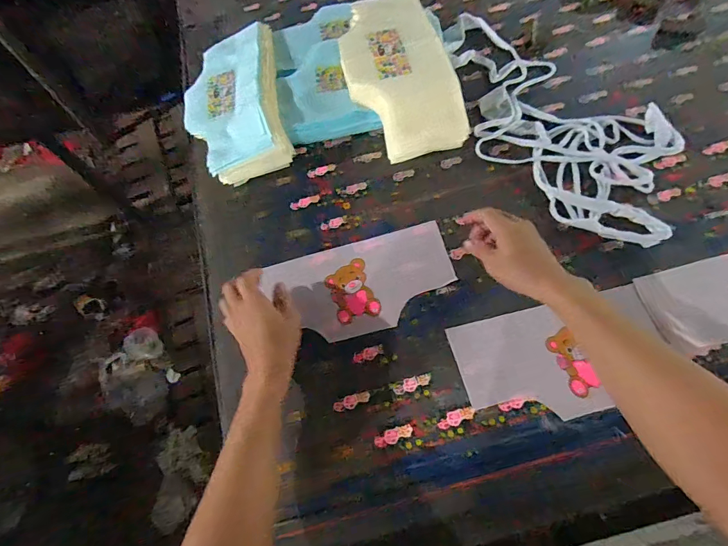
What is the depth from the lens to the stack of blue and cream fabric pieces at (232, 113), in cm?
66.5
